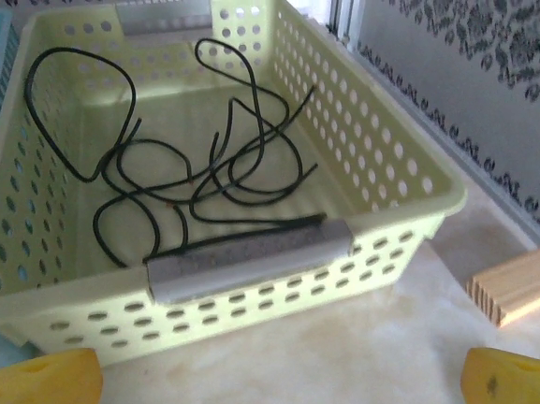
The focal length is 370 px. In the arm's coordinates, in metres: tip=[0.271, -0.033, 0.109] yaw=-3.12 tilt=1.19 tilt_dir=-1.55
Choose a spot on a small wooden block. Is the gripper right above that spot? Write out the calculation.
Small wooden block: pixel (521, 284)
Where the gripper would land: below the image
Offset right in the image ~ 0.146 m
Offset up in the image ~ 0.085 m
Image right, in the arm's axes = (cos(yaw), sin(yaw)) = (cos(-3.12), sin(-3.12)) = (-1.000, -0.022)
Image up, in the arm's axes = (-sin(yaw), cos(yaw)) = (0.022, -1.000)
Move = offset right * image right + offset up * image up = 0.146 * (-1.000, -0.022) + 0.085 * (0.022, -1.000) = (-0.144, -0.088) m
New position = tip + move = (0.271, -0.033) + (-0.144, -0.088) = (0.127, -0.121) m
Distance to move = sqrt((-0.144)**2 + (-0.088)**2) = 0.169 m
Lined up (within 0.02 m)? 0.169 >= 0.02, so no
